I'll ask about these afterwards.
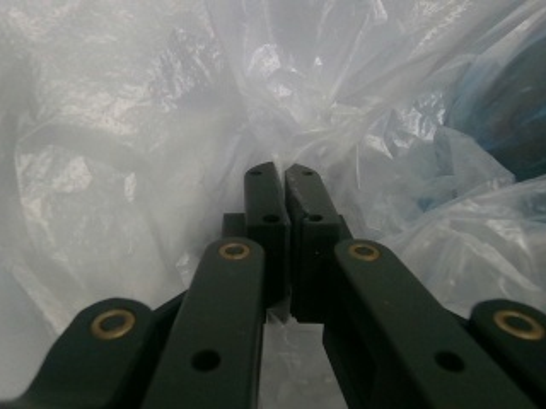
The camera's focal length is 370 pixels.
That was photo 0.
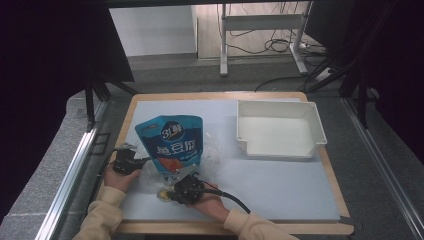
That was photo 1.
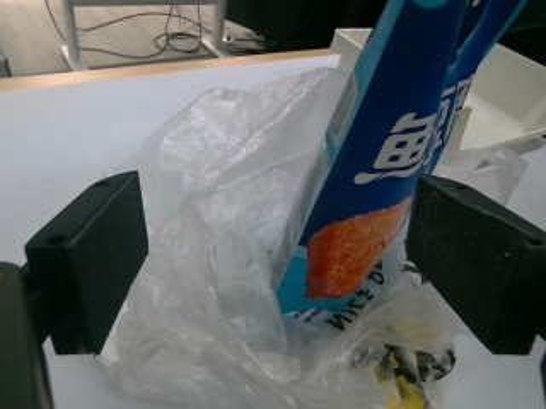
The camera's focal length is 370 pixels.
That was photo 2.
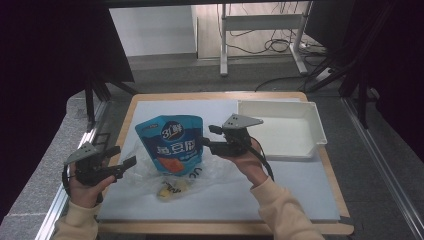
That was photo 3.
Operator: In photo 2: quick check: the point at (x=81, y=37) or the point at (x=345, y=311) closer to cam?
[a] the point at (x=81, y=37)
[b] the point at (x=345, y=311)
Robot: [b] the point at (x=345, y=311)
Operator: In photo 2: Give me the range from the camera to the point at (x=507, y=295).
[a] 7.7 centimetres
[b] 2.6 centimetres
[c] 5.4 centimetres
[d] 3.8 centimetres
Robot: [a] 7.7 centimetres
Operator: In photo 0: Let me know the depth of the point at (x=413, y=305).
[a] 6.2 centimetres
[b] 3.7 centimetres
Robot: [a] 6.2 centimetres
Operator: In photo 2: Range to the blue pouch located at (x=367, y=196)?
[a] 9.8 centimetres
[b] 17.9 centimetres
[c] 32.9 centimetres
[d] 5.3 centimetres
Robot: [b] 17.9 centimetres
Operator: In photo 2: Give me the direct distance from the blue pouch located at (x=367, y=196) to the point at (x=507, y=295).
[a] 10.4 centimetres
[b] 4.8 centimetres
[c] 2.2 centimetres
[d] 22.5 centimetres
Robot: [a] 10.4 centimetres
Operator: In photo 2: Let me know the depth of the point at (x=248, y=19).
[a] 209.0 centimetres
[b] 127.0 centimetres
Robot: [a] 209.0 centimetres
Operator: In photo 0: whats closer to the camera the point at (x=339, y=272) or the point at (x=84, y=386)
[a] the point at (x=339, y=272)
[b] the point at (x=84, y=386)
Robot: [b] the point at (x=84, y=386)
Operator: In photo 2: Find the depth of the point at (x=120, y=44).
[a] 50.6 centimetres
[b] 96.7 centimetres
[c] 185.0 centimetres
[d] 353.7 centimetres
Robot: [c] 185.0 centimetres
